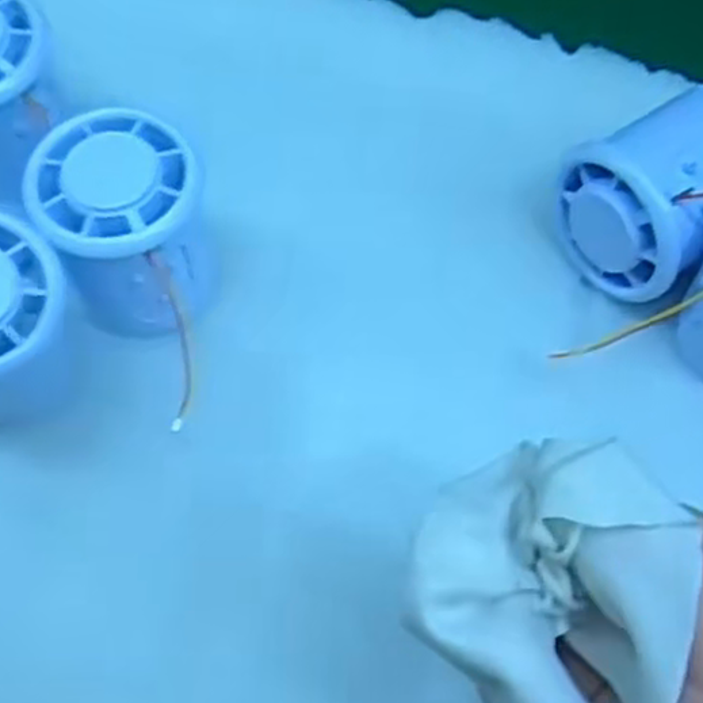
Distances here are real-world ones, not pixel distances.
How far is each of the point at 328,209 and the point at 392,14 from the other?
0.10 metres

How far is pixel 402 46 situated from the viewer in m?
0.41

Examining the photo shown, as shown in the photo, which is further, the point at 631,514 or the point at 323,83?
the point at 323,83

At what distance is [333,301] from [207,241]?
5.2cm

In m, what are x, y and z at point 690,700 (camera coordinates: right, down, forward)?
(0.067, 0.069, 0.181)

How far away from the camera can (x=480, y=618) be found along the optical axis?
7.89 inches

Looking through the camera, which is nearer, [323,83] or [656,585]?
[656,585]

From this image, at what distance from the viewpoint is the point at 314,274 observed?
37.3 centimetres

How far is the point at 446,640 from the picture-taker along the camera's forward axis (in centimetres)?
19.7

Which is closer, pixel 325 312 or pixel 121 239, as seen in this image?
pixel 121 239

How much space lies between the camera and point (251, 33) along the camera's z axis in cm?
41.2

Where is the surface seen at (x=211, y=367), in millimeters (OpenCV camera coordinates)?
(-50, 6, 347)

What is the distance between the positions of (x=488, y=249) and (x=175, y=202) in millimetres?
125

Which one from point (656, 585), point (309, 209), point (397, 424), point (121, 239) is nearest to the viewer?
point (656, 585)

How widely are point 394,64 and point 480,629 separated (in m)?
0.28

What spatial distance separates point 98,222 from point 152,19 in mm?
130

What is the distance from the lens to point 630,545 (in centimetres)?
18.9

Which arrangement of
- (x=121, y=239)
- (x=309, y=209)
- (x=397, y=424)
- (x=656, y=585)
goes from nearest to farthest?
(x=656, y=585)
(x=121, y=239)
(x=397, y=424)
(x=309, y=209)

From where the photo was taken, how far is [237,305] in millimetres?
364

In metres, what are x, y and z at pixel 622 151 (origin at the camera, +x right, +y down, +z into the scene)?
(0.088, -0.064, 0.326)

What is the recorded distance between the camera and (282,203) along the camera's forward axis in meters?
0.38

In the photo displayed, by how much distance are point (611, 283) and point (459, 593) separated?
18.4 centimetres

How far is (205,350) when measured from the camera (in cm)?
35.0
